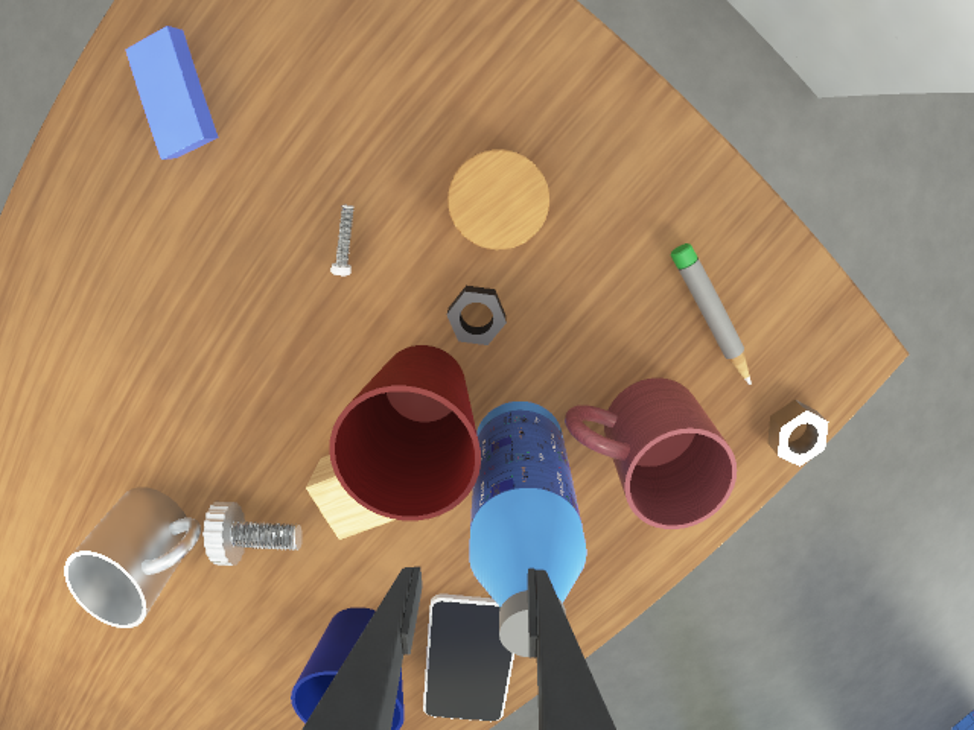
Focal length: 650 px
- the surface at (407, 312) approach depth from the fingertips: 0.25 m
- TCP aim correction toward the surface at (407, 312): left: 0.06 m, then up: 0.00 m
- fingertip-nearest of the cup at pixel (408, 438), the bottle at pixel (524, 514): the bottle
- depth reading for the mug at pixel (670, 467): 0.44 m
- forward end effector travel left to the nut at pixel (467, 330): 0.24 m
